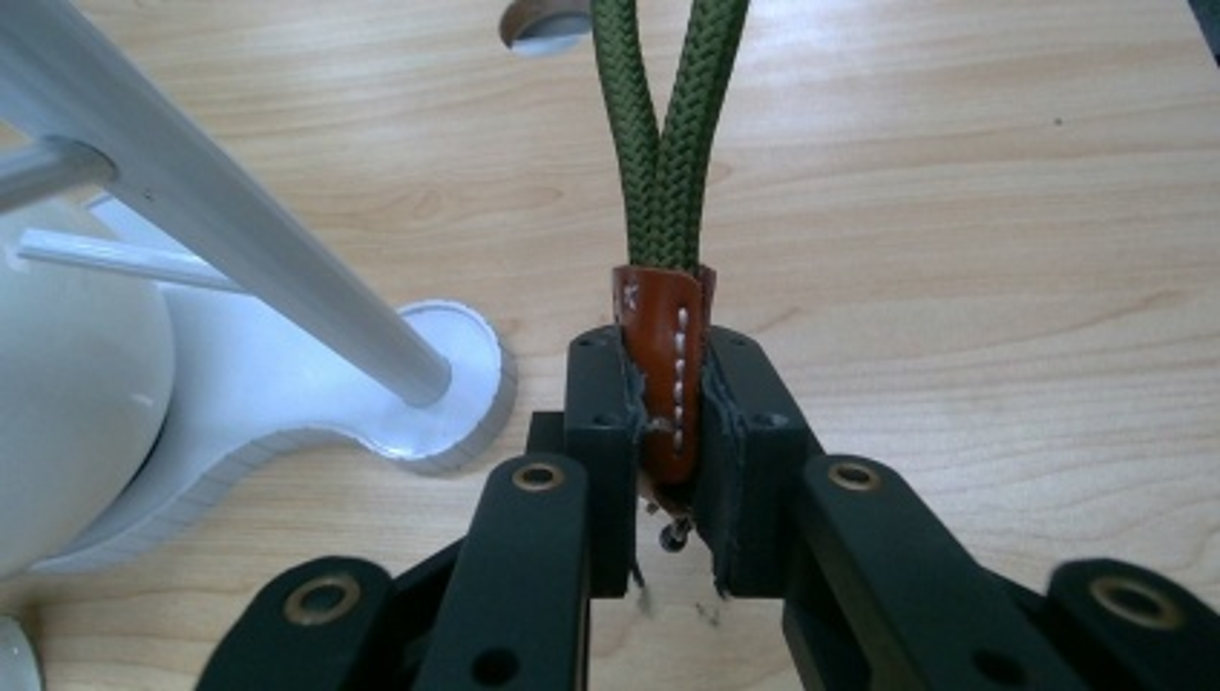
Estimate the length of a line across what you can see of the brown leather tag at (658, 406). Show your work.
Real size ~ 3.5 cm
Edges: (655, 498), (664, 271)
Apparent size = sqrt((664 - 655)**2 + (498 - 271)**2) = 227 px
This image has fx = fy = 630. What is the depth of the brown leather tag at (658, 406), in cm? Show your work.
Distance from the camera = focal length * real size / apparent size = 630 * 3.5 / 227 = 9.7 cm
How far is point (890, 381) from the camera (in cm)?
19.6
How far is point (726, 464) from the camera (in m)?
0.081
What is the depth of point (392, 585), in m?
0.060
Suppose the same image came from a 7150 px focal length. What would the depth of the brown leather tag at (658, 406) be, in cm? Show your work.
Distance from the camera = focal length * real size / apparent size = 7150 * 3.5 / 227 = 110.2 cm
